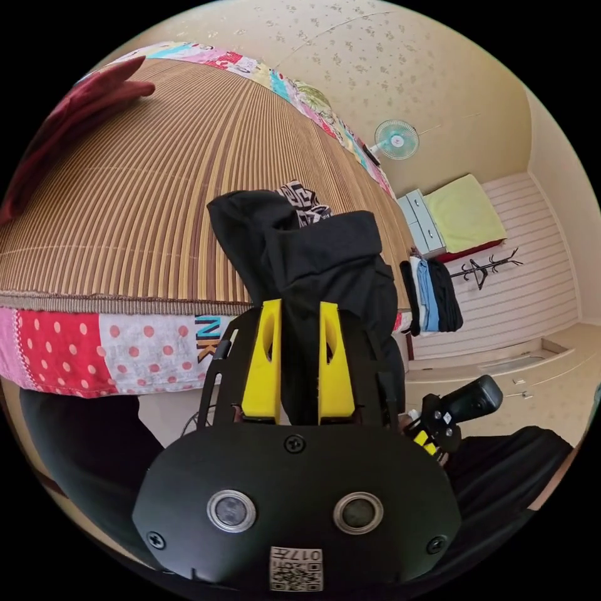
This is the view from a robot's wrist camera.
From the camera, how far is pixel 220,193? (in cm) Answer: ~19.7 cm
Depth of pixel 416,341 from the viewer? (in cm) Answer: ~296.0 cm
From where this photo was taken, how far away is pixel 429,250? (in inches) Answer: ~80.9 in
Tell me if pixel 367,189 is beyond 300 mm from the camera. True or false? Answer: true
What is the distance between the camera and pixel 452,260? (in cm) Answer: ~216.5 cm
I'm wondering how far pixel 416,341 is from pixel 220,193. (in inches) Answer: ~145.4 in
